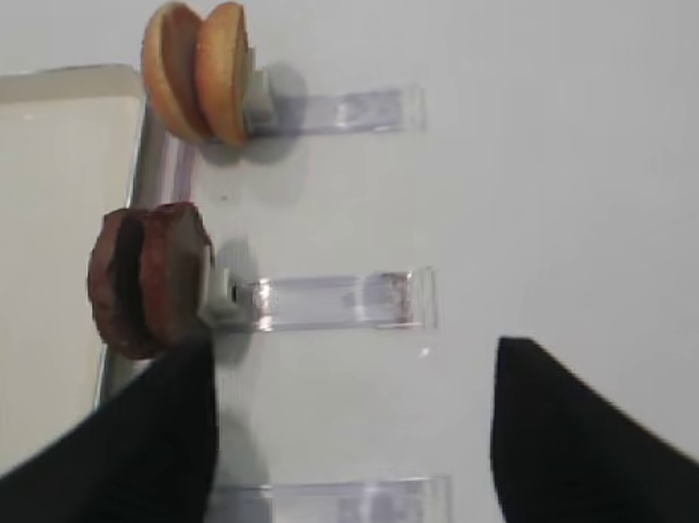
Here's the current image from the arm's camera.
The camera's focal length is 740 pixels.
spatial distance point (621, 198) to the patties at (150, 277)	0.296m
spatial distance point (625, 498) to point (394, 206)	0.426m
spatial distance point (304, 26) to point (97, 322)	0.295m
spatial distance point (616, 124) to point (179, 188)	0.306m
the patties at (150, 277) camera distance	0.395m
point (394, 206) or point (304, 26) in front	Point (394, 206)
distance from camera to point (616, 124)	0.499m
